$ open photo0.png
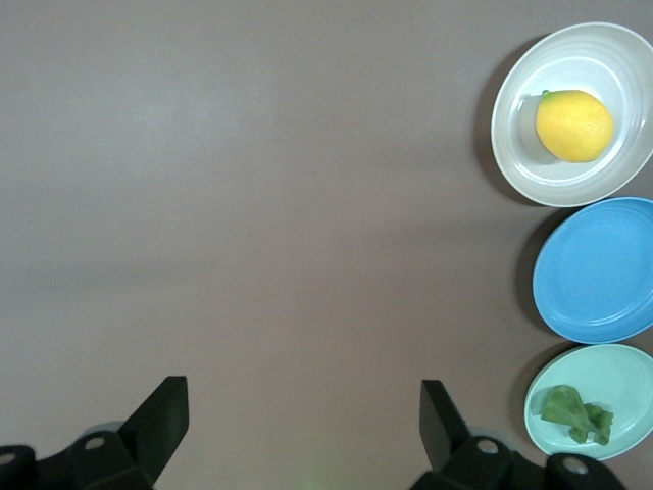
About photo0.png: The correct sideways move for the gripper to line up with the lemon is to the right.
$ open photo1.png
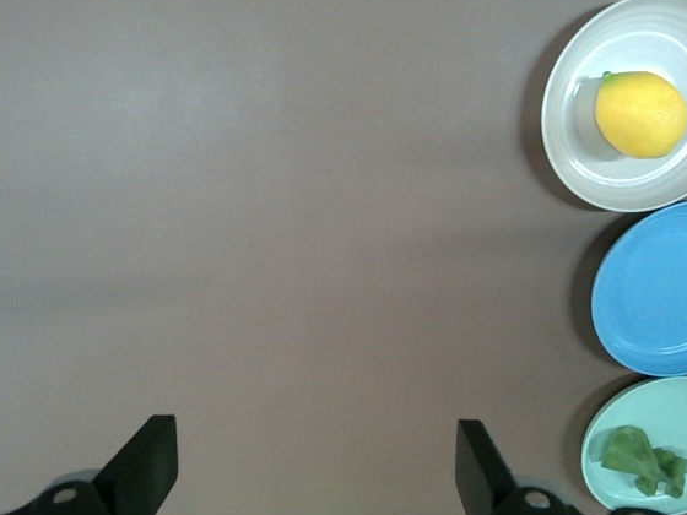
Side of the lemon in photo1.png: right.
